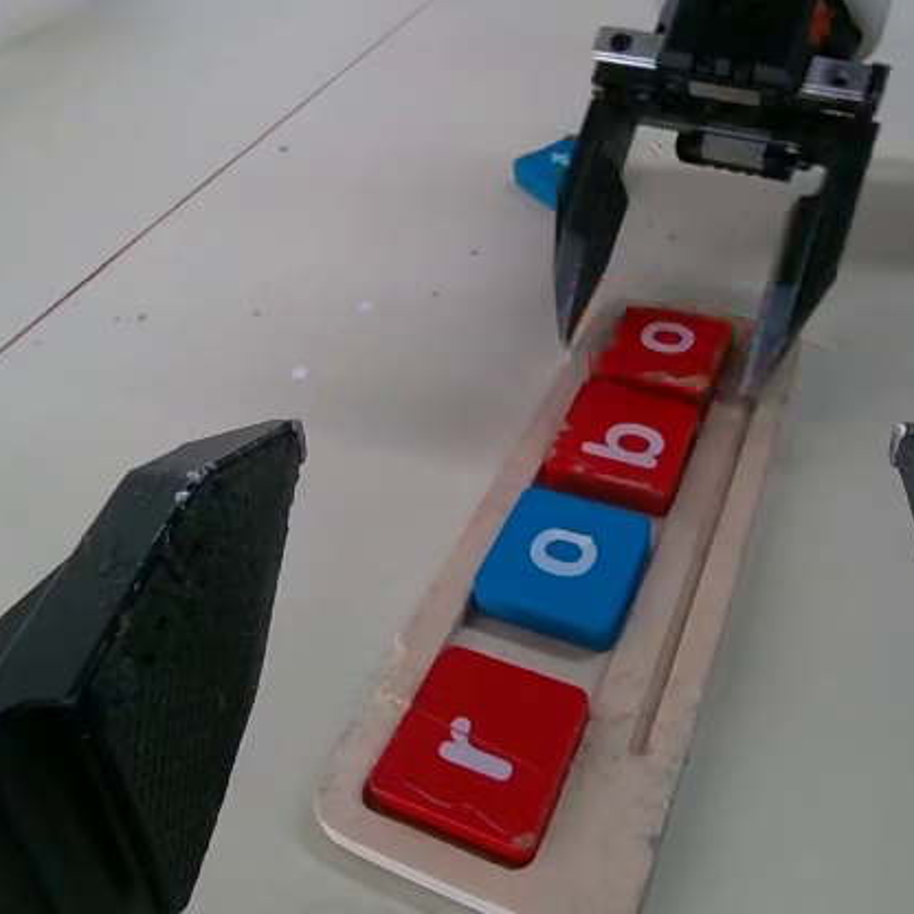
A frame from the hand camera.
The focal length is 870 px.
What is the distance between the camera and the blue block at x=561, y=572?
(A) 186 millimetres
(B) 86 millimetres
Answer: (A)
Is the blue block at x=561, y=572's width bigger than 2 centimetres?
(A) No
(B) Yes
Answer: (B)
